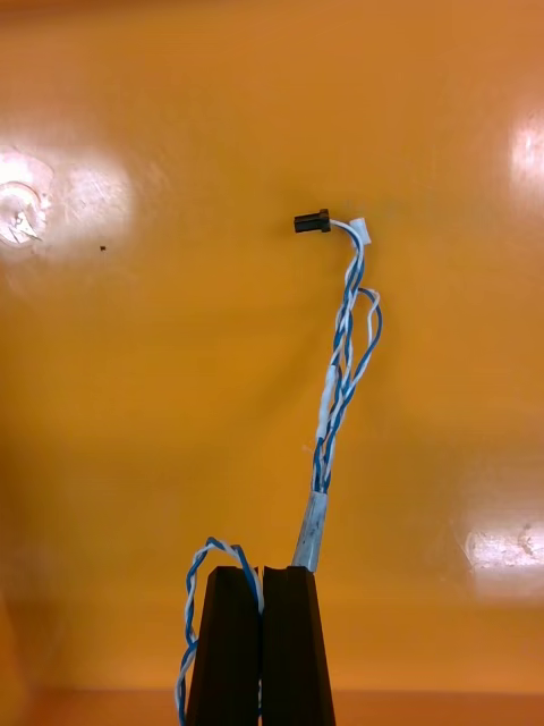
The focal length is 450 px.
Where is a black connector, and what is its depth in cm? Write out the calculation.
Position in the image: (313, 224)
Endpoints: (293, 221), (328, 220)
Span in pixels = sqrt((328 - 293)**2 + (221 - 220)**2) = 35 px
True span ~ 1.1 cm
Distance = focal length * true span / span in pixels = 450 * 1.1 / 35 = 14.1 cm
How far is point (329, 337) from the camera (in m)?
0.152
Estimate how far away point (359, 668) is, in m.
0.194
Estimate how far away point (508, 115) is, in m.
0.128
